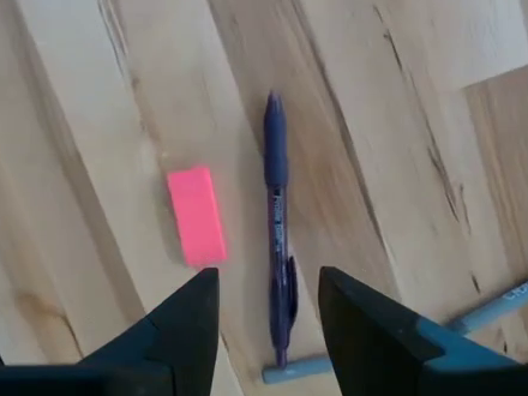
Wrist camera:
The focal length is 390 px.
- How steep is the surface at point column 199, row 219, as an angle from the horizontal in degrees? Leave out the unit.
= 2
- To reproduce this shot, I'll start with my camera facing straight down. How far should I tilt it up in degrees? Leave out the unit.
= 8
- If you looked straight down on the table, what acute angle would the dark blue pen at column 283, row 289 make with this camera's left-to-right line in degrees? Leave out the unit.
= 87
